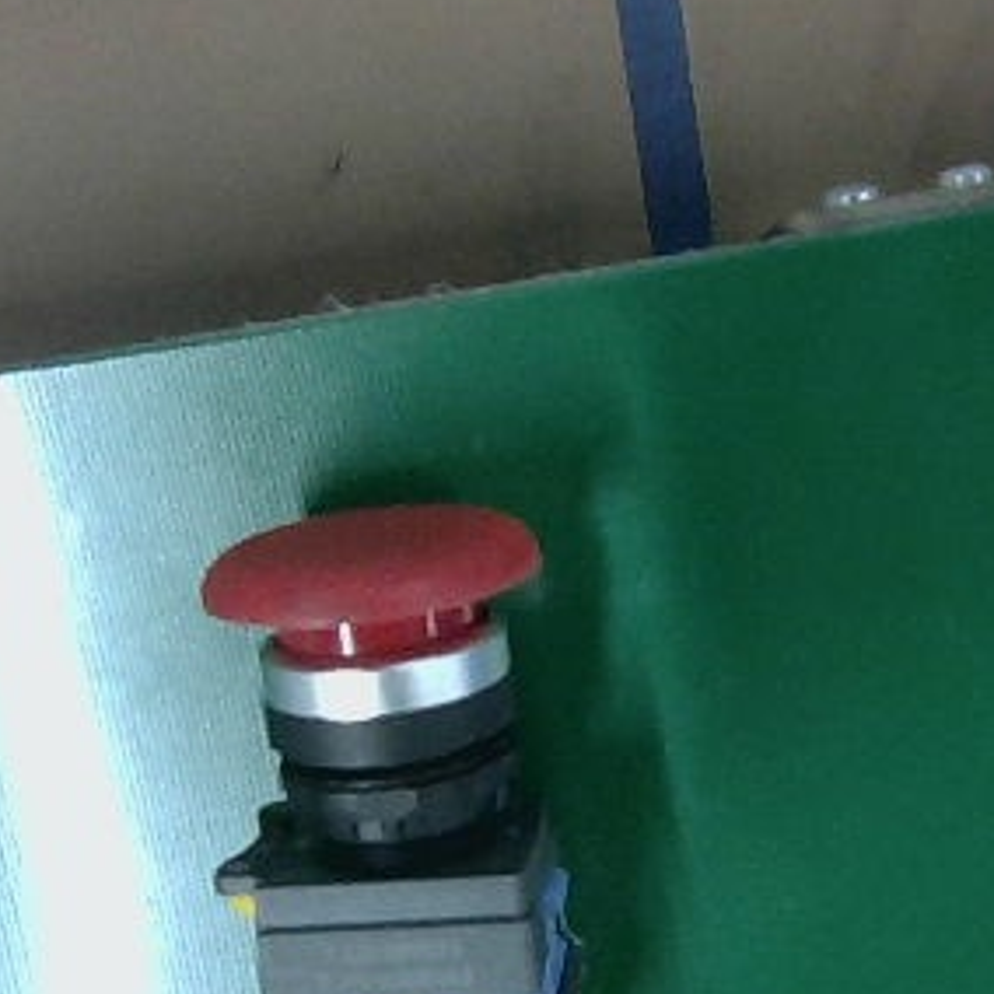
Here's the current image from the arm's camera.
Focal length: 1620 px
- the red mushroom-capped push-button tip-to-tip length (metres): 0.039
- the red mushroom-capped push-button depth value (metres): 0.181
